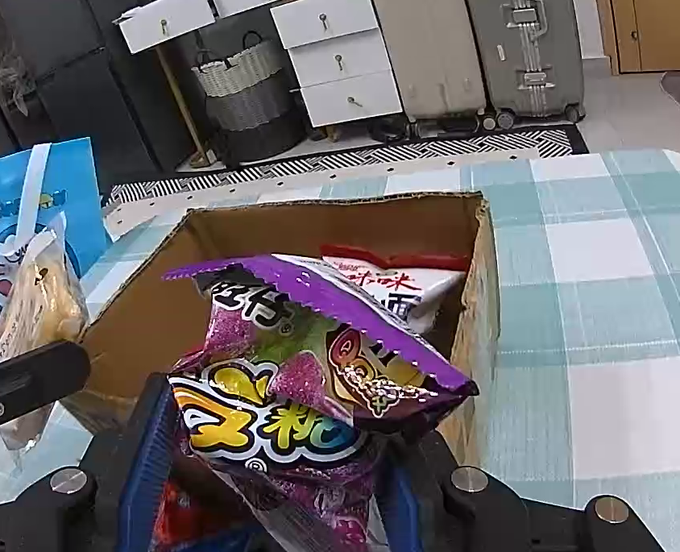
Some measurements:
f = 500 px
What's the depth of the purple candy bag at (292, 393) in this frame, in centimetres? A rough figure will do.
9
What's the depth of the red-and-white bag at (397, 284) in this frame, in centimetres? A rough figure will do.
25
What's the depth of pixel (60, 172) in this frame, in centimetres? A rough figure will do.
54
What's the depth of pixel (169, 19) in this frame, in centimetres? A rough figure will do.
160
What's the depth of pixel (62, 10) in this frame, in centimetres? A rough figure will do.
165
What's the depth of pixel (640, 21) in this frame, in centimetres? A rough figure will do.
168
